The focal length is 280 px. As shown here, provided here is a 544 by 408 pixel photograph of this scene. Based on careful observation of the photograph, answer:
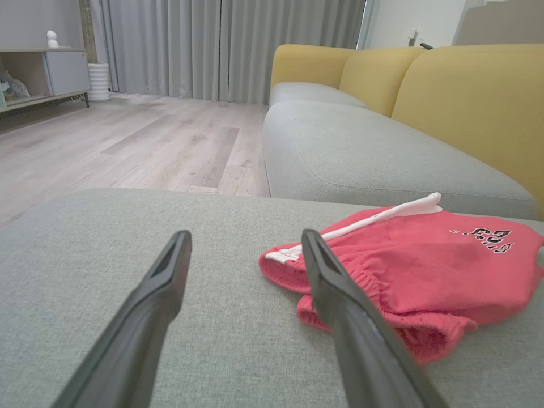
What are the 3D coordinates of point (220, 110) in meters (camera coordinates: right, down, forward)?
(-0.540, -0.973, 2.877)

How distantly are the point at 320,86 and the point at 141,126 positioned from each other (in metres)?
1.446

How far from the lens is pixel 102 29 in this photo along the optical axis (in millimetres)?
2966

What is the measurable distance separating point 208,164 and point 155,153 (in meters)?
0.331

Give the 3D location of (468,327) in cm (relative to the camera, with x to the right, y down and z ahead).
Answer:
(12.4, 7.8, 17.9)

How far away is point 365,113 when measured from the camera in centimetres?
127.6

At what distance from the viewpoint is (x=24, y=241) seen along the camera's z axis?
10.04 inches

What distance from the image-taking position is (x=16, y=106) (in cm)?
158.0

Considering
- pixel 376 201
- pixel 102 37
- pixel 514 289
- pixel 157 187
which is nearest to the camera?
pixel 514 289

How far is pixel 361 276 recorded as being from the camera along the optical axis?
7.67 inches

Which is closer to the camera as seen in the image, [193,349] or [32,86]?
[193,349]

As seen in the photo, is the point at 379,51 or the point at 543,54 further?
the point at 379,51

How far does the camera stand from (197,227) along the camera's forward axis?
0.303 metres

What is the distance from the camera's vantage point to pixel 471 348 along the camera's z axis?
0.200 metres

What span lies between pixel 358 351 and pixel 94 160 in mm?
1631

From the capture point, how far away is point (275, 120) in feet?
3.964

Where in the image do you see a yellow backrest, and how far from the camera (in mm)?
(506, 113), 841 mm

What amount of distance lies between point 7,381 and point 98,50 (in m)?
3.918
